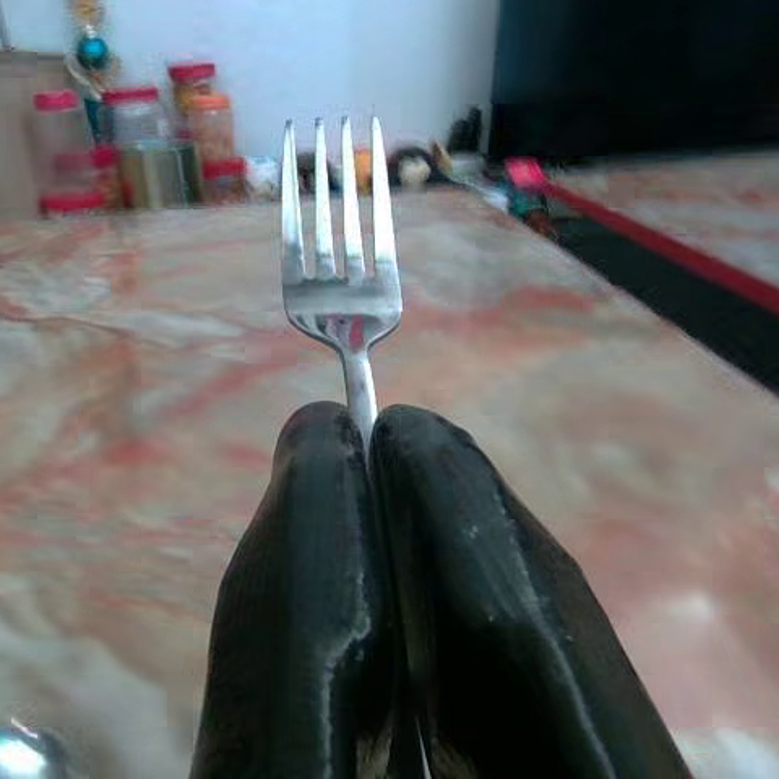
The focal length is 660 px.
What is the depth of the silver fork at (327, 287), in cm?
12.9
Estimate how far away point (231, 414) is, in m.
0.35
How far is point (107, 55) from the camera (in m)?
1.27
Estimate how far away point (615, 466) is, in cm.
29.9
